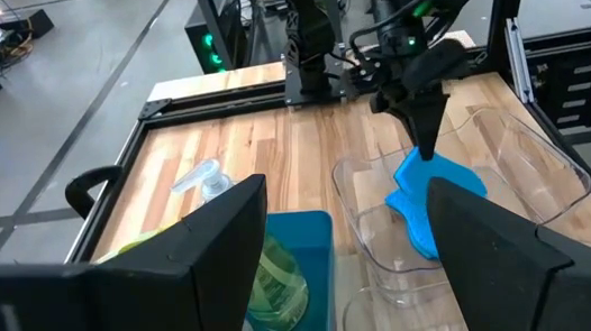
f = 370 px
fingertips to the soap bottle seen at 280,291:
Left by 5.4 centimetres; down by 23.3 centimetres; forward by 20.6 centimetres.
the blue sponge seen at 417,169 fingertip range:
36.4 centimetres.
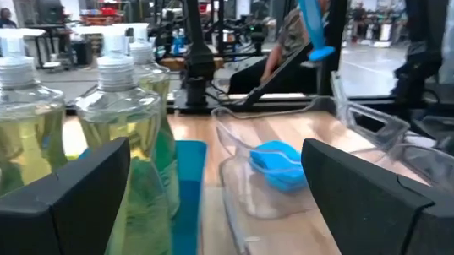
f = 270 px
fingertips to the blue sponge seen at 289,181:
Right by 13.2 centimetres; down by 19.7 centimetres; forward by 25.7 centimetres.
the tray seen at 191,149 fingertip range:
34.1 centimetres.
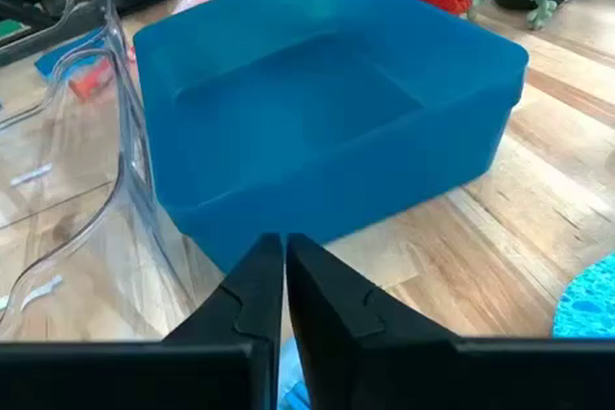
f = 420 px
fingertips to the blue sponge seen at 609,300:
Right by 13.1 centimetres; down by 4.7 centimetres; forward by 4.0 centimetres.
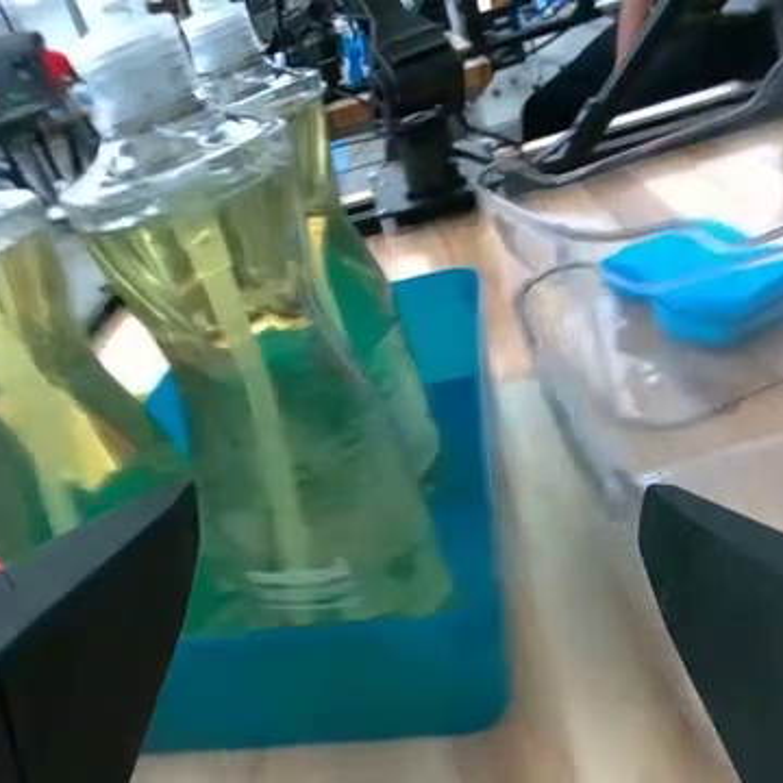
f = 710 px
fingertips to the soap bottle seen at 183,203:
Left by 5.5 centimetres; up by 4.2 centimetres; forward by 7.6 centimetres.
